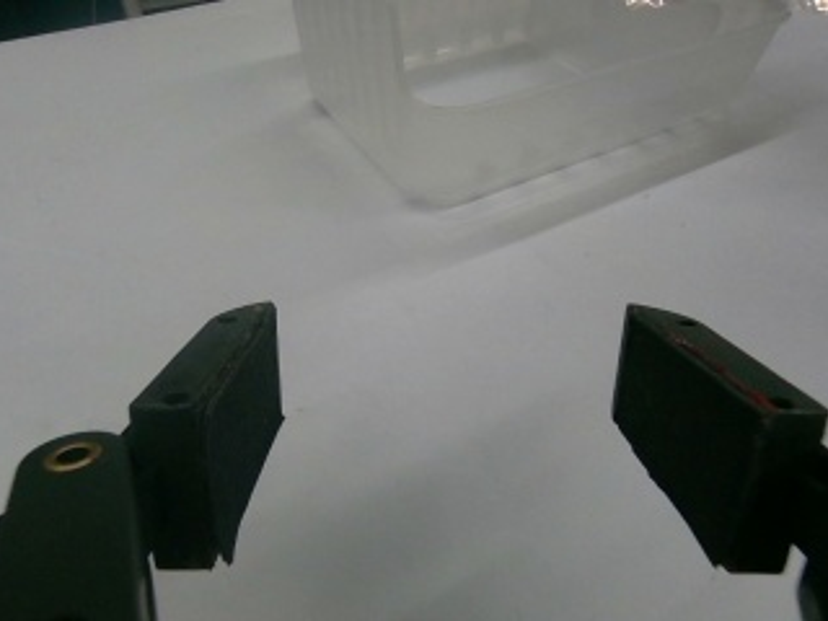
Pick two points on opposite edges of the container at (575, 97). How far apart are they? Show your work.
True size ≈ 21.2 cm
Opposite edges: (319, 102), (723, 102)
Size in pixels = 723 - 319 = 404 px
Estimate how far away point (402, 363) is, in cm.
18.9
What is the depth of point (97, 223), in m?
0.23
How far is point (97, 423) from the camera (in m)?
0.17
